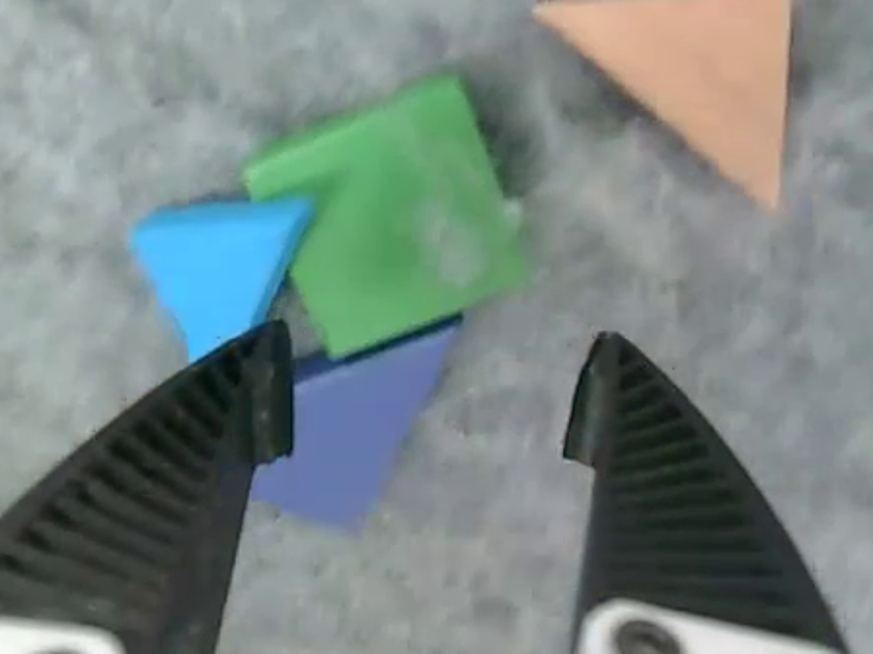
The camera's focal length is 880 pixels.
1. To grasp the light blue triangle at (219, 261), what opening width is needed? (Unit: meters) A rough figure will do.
0.02 m
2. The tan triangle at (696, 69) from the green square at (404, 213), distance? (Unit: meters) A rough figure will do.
0.05 m
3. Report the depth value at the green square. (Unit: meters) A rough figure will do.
0.14 m
